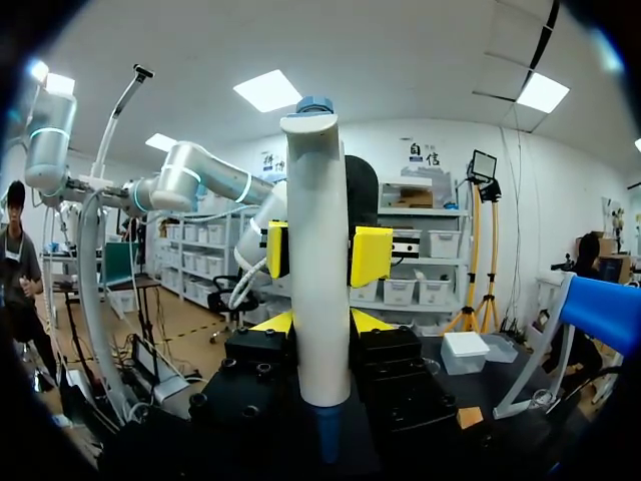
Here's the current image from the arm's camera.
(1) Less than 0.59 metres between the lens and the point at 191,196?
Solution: Yes
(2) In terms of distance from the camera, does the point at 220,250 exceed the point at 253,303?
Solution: Yes
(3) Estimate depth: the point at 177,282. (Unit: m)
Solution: About 2.85 metres from the camera.
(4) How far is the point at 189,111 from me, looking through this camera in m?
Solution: Close to 2.08 metres.
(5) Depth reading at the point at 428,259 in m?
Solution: Depth: 1.61 metres.
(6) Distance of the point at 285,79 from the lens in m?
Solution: Depth: 1.67 metres.
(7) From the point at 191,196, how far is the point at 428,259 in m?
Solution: Estimated: 1.69 metres.
